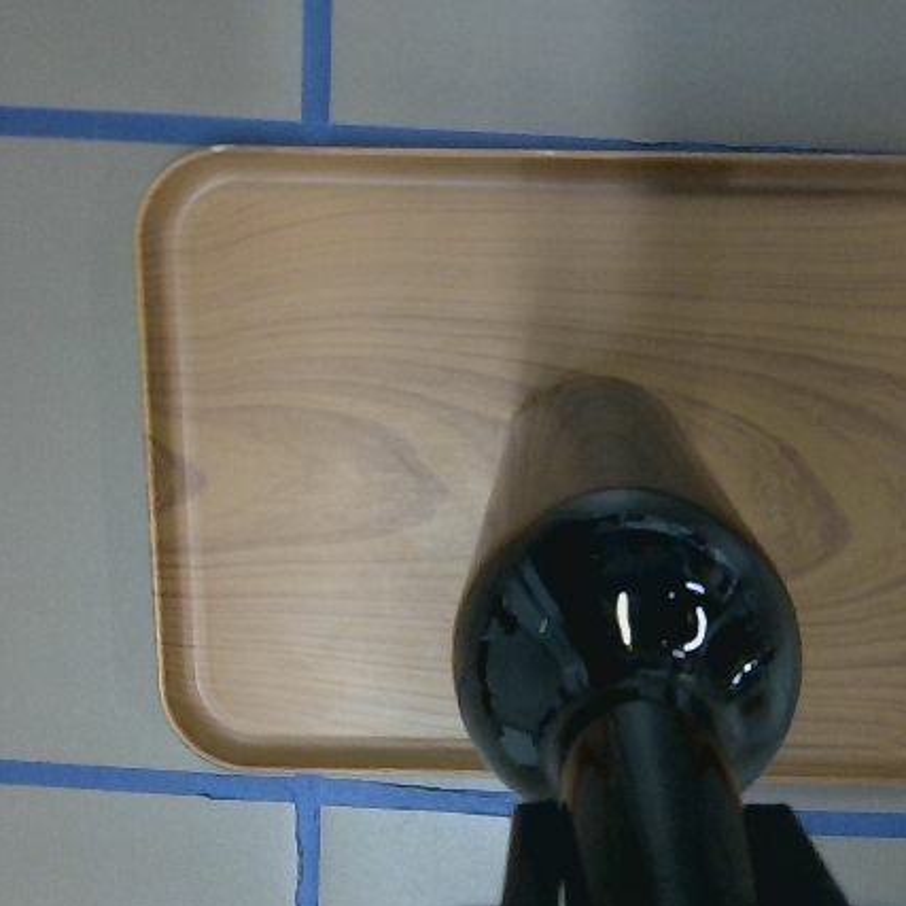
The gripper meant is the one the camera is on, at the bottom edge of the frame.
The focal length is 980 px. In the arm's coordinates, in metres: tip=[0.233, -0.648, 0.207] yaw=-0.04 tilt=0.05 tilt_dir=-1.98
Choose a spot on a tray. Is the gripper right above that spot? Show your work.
Tray: pixel (357, 312)
Going straight down, the gripper lands at: (622, 583)
Gap right in the image ≈ -0.094 m
Gap up in the image ≈ 0.099 m
Image right, in the arm's axes = (cos(yaw), sin(yaw)) = (cos(-0.04), sin(-0.04)) = (0.999, -0.040)
Image up, in the arm's axes = (-sin(yaw), cos(yaw)) = (0.040, 0.999)
Move = gap right * image right + gap up * image up = -0.094 * (0.999, -0.040) + 0.099 * (0.040, 0.999) = (-0.090, 0.103) m
Goal = tip + move = (0.233, -0.648) + (-0.090, 0.103) = (0.143, -0.545) m
Length of the move = sqrt((-0.090)^2 + 0.103^2) = 0.137 m
Lined up (within 0.02 m)? 0.137 >= 0.02, so no
